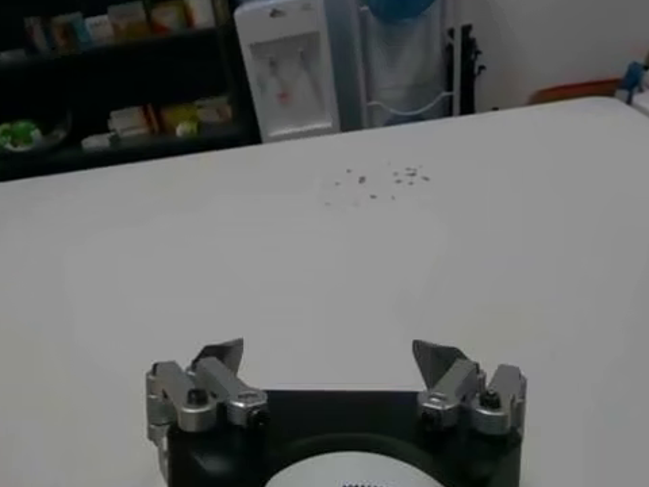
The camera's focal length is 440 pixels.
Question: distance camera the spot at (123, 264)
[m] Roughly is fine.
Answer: about 0.43 m

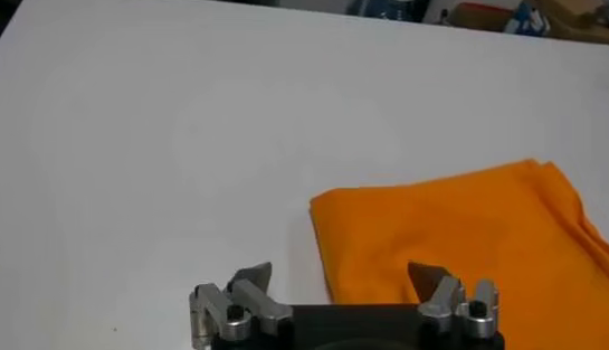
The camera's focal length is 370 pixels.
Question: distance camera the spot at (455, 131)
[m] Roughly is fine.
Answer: about 0.41 m

